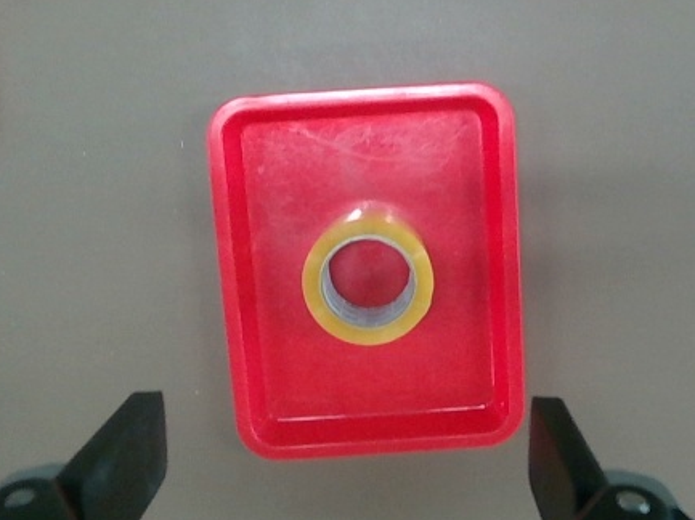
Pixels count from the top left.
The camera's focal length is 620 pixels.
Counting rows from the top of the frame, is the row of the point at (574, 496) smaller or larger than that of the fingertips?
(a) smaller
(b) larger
(b)
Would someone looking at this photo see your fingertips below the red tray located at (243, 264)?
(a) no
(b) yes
(b)
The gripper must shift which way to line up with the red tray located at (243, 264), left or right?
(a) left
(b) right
(a)
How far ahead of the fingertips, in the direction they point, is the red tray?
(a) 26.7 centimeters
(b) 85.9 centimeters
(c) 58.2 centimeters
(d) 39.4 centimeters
(d)
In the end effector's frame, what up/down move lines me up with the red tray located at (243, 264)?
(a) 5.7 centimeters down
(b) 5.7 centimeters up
(a)
